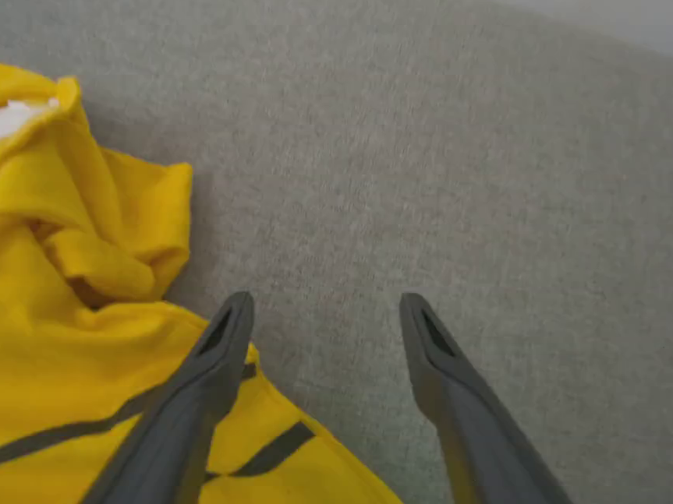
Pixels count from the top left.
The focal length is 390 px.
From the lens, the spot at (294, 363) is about 13.9 centimetres away.
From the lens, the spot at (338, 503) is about 11.3 centimetres away.
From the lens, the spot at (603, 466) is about 14.1 centimetres away.
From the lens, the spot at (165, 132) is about 16.9 centimetres away.
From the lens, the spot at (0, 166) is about 10.4 centimetres away.
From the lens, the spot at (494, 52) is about 22.6 centimetres away.
